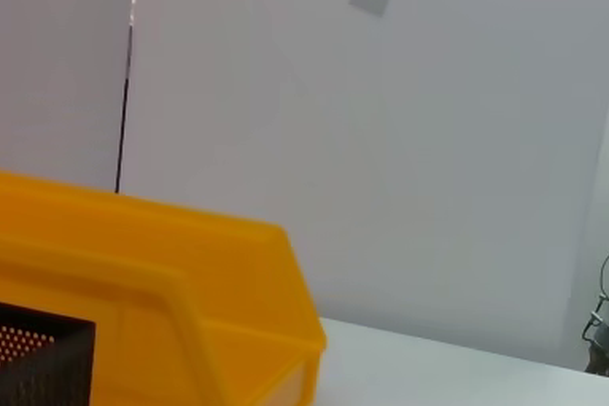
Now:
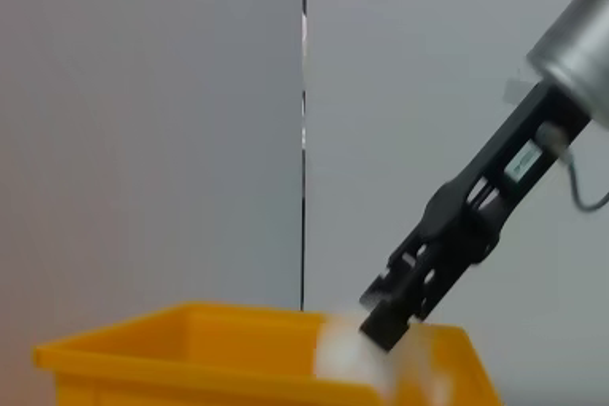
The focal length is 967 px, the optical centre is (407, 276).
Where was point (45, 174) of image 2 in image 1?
out of view
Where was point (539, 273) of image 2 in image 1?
[368, 185]
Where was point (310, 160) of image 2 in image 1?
[138, 36]
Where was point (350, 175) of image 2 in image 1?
[181, 59]
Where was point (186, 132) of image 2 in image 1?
out of view
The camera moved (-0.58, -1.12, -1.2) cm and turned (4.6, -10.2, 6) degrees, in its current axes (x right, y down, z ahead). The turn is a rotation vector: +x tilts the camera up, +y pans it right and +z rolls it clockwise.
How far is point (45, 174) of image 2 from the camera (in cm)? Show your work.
Match in image 1: out of view, so can't triangulate
Estimated depth ≈ 57.1 cm
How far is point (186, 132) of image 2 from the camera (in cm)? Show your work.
Match in image 1: out of view, so can't triangulate
Estimated depth ≈ 70.4 cm
